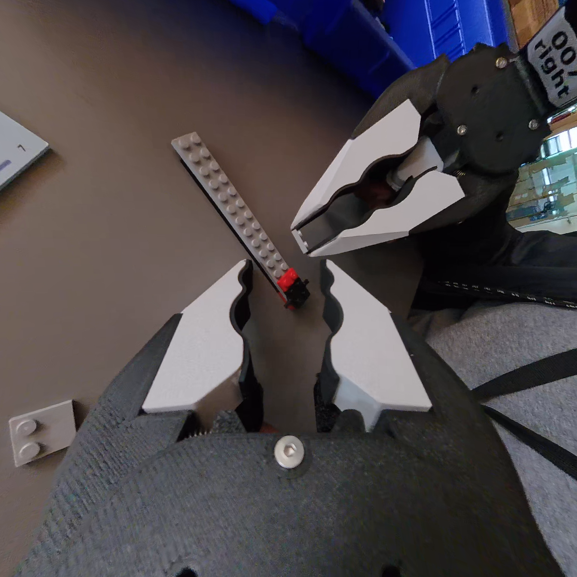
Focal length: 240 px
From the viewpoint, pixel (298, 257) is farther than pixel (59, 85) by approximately 7.9 centimeters.
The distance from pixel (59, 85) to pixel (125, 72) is 3.2 centimeters.
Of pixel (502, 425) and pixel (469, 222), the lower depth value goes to pixel (502, 425).
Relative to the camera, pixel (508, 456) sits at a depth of 5.4 centimeters.
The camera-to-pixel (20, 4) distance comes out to 10.0 centimeters.
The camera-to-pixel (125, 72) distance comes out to 12.2 centimeters.
